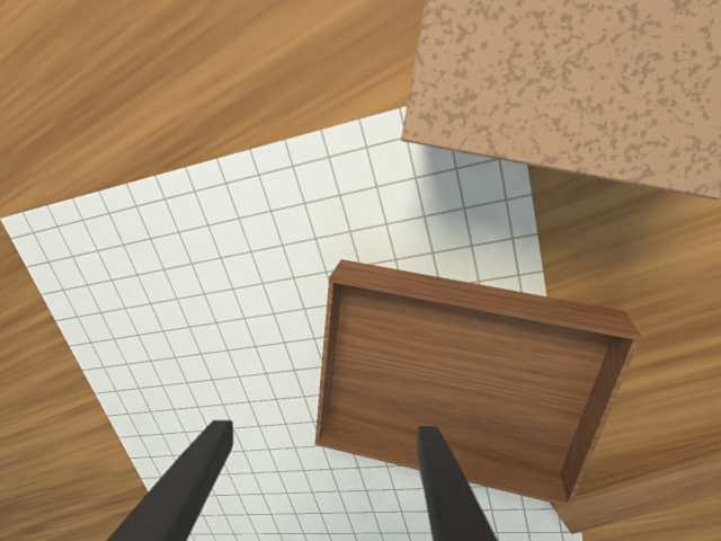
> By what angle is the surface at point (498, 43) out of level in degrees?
0°
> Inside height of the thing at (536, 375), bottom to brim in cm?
1.9 cm
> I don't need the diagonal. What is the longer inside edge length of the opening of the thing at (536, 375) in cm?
12.4 cm
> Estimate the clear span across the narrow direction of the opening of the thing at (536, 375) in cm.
9.3 cm
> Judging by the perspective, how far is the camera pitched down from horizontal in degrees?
64°
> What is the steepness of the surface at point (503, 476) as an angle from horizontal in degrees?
90°
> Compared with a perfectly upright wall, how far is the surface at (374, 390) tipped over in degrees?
90°
